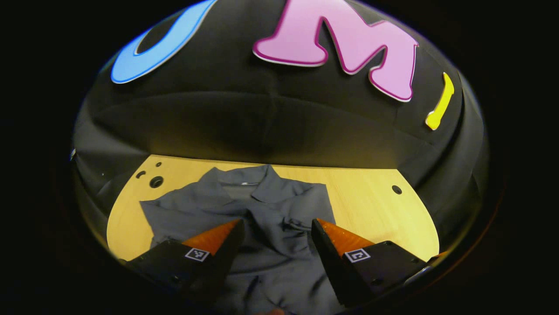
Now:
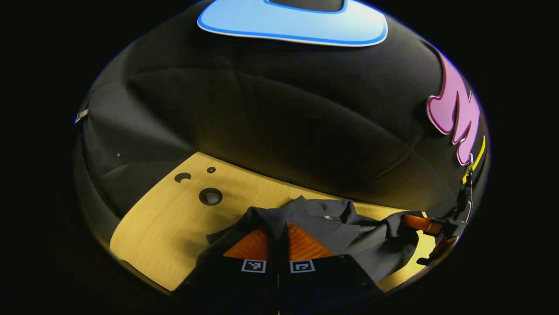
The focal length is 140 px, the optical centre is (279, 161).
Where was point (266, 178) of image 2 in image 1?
[194, 160]
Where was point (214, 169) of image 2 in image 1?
[160, 163]
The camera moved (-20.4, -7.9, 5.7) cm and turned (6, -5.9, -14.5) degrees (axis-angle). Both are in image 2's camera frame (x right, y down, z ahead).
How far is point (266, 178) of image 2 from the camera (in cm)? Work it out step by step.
Match in image 1: (194, 160)
Lens distortion: too large to triangulate
Depth ≈ 38.4 cm
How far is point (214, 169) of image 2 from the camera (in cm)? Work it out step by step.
Match in image 1: (160, 163)
Lens distortion: too large to triangulate
Depth ≈ 36.2 cm
